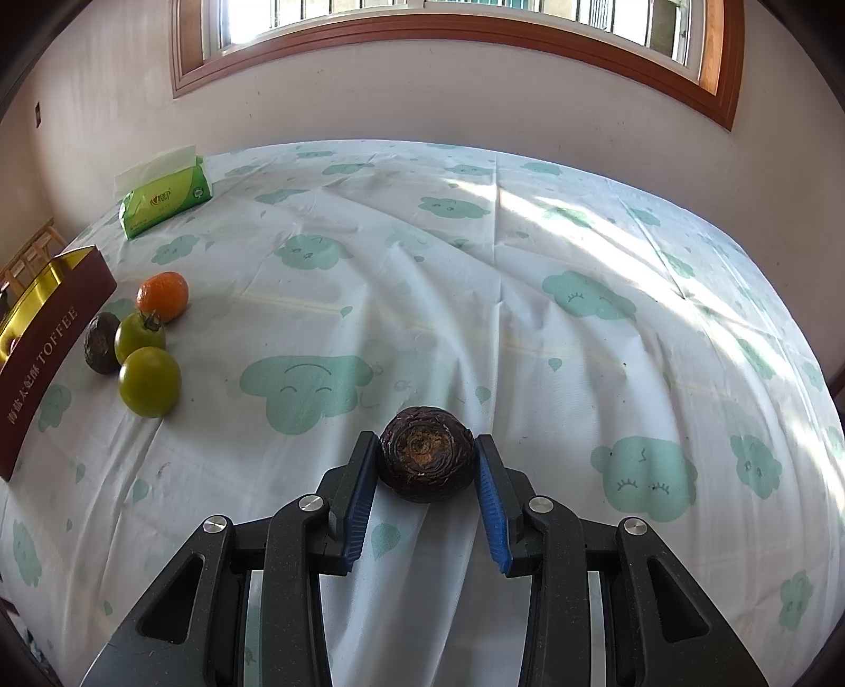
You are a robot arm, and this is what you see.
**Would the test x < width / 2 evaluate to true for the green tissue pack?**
Yes.

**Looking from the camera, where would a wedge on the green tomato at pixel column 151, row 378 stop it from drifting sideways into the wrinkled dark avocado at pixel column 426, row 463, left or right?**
Right.

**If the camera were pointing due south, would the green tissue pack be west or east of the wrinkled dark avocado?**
East.

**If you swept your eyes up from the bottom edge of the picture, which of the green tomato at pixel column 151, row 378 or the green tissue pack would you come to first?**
The green tomato.

